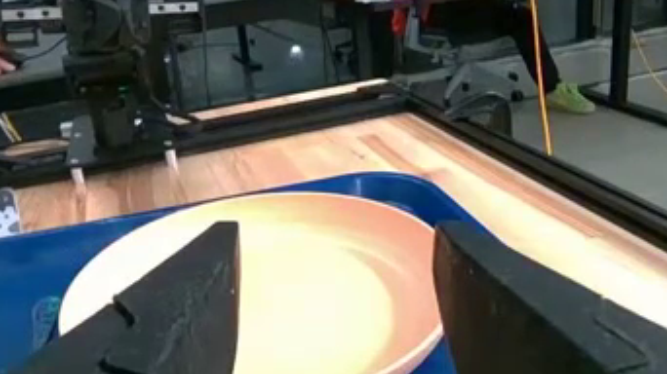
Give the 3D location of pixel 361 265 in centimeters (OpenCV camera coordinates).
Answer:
(1.9, 5.6, 47.0)

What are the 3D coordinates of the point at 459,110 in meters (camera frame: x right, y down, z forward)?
(0.139, -0.088, 0.723)

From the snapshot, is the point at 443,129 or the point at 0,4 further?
the point at 443,129

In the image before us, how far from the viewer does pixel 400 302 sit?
0.424m

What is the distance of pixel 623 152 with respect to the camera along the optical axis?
2.747 m

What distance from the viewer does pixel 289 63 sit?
3.595 meters

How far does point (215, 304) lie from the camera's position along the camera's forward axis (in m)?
0.081

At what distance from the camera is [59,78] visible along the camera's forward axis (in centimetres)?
100.1

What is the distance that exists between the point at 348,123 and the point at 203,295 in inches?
28.67

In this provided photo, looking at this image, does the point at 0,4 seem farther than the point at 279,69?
No

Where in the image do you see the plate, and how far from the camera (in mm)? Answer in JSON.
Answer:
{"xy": [293, 271], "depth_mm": 470}

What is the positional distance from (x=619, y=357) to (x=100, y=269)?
41.5cm

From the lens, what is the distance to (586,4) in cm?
436.9

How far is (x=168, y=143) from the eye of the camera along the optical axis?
2.355 feet

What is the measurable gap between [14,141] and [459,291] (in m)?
0.850

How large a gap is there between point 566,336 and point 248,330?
0.360 meters

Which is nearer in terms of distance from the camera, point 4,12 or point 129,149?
point 4,12

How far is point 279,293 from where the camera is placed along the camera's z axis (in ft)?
1.471
